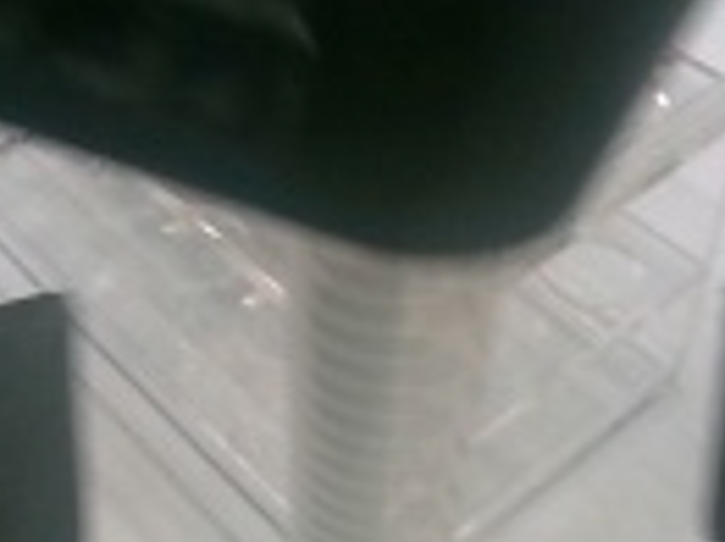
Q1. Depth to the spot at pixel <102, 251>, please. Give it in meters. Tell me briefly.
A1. The distance from the camera to the spot at pixel <102, 251> is 0.267 meters.

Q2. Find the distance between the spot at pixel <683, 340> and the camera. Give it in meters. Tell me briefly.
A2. The distance from the camera to the spot at pixel <683, 340> is 0.246 meters.

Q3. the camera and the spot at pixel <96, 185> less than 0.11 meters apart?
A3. No

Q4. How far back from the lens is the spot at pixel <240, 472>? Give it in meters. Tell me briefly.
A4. The spot at pixel <240, 472> sits 0.226 meters from the camera.

